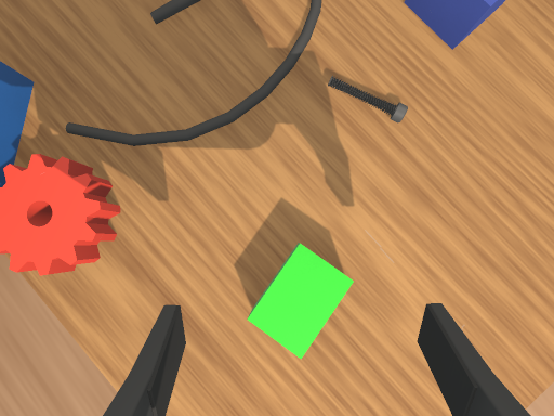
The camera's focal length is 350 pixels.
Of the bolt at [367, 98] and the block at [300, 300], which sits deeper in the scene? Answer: the bolt
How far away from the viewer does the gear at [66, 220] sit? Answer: 163 mm
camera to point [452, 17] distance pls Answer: 171 mm
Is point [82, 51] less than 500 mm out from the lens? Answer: yep
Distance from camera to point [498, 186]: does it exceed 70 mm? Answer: yep
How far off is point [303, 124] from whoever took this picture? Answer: 185 mm
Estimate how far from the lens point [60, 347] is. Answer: 179 mm
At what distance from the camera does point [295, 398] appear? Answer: 173 mm
